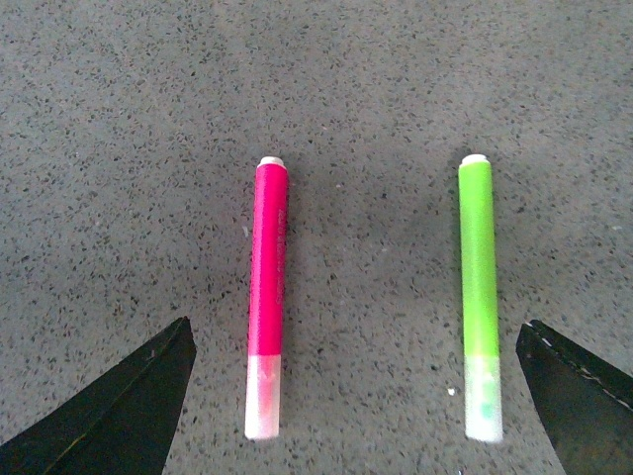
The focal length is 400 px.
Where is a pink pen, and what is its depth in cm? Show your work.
Pixel: (271, 177)
Edges: (261, 439), (272, 157)
Apparent size = √((272 - 261)² + (439 - 157)²) = 282 px
Actual size ≈ 13.1 cm
Depth = focal length × actual size / apparent size = 400 × 13.1 / 282 = 18.6 cm
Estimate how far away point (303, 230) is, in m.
0.199
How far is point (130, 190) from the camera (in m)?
0.211
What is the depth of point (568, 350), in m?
0.083
